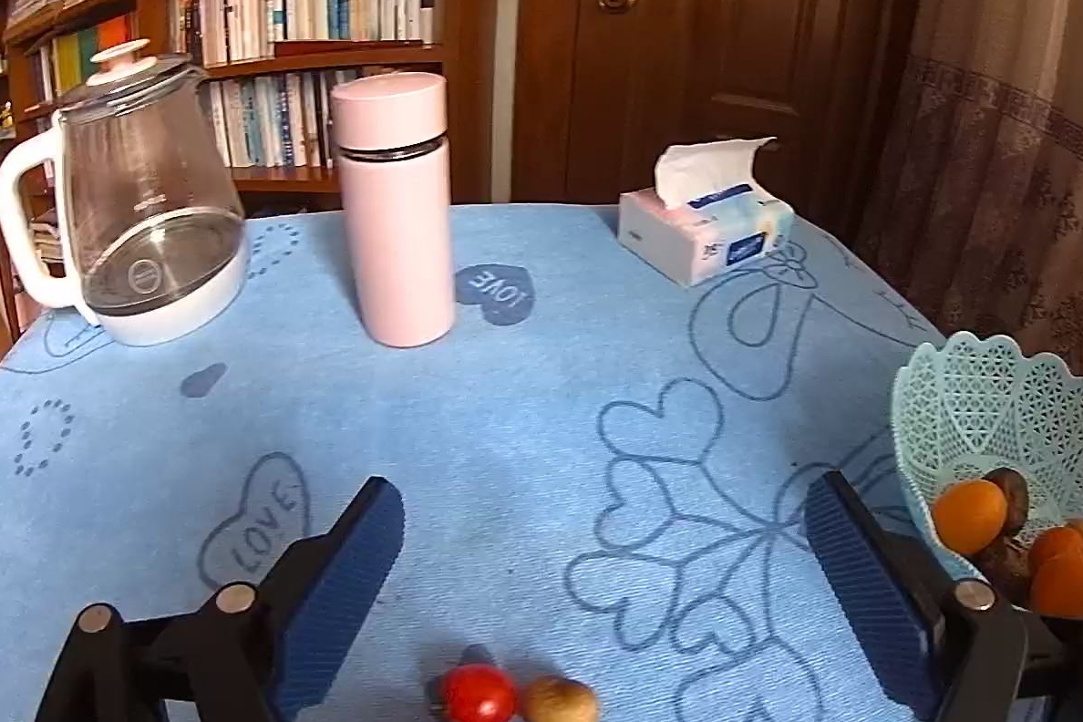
> Would a robot that believes the small brown fruit at x=1017, y=496 is further right than the tissue pack in this view be mistaken?
no
> Which side of the tissue pack is the pink flask not on, right or left?
right
> If this photo were rotated 180 degrees, which side of the pink flask would the small brown fruit at x=1017, y=496 be on: right or left?
left
> If a level laser beam moves upward across the image from its bottom, which of the small brown fruit at x=1017, y=496 or the tissue pack does it cross first?
the small brown fruit
